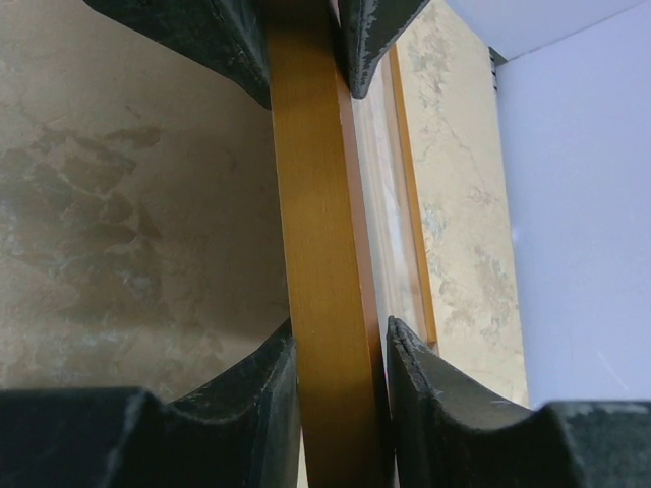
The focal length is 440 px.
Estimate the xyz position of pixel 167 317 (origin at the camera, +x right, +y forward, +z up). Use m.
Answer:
(-0.092, 0.264, -0.043)

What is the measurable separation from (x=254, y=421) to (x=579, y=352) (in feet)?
2.238

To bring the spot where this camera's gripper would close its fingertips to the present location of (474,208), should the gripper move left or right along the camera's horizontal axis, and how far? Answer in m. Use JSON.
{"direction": "right", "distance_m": 0.190}

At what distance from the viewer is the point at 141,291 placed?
0.843 ft

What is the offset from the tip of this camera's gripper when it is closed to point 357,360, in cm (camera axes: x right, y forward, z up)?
(0.1, -3.3, -0.2)

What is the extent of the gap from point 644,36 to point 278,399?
31.83 inches

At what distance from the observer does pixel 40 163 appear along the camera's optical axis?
23.4cm

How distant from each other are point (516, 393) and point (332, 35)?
0.565 m

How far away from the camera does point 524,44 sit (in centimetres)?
74.5

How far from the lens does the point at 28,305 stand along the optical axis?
0.219 meters

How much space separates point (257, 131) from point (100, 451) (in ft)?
1.068

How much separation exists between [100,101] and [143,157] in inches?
1.48

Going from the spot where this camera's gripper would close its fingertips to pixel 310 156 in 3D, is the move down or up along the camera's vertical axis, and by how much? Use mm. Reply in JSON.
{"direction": "up", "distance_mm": 52}

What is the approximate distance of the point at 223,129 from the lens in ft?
1.044

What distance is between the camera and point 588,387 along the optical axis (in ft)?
1.954

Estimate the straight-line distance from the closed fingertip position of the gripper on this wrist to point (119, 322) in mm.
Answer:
155

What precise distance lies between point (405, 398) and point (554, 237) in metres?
0.684

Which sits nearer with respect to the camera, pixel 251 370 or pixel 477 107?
pixel 251 370

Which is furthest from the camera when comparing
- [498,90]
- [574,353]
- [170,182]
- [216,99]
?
[498,90]

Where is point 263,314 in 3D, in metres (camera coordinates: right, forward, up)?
(-0.042, 0.312, -0.049)

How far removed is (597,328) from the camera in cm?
60.1

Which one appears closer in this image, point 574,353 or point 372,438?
point 372,438

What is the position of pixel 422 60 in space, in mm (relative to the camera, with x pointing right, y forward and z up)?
(123, 551, 231)

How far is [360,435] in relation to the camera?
0.111 m

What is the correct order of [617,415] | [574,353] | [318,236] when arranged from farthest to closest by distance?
[574,353] > [318,236] > [617,415]

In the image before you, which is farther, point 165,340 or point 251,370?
point 165,340

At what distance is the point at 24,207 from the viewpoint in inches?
8.88
